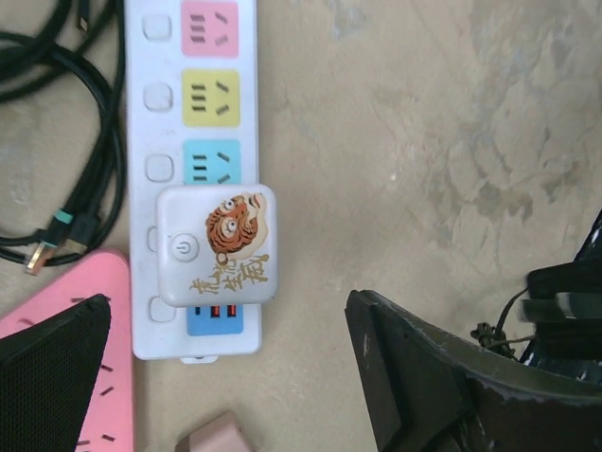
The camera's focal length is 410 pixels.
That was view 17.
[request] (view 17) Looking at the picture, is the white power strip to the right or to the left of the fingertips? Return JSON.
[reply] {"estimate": "left"}
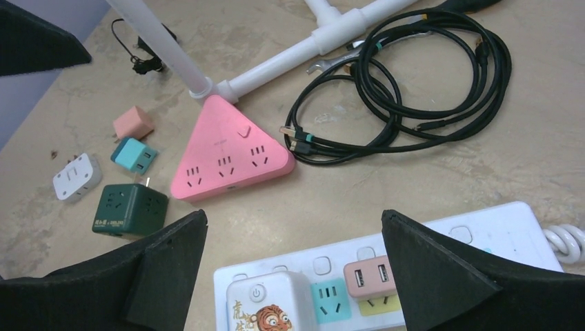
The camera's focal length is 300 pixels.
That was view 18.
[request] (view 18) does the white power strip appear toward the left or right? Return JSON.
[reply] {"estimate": "right"}
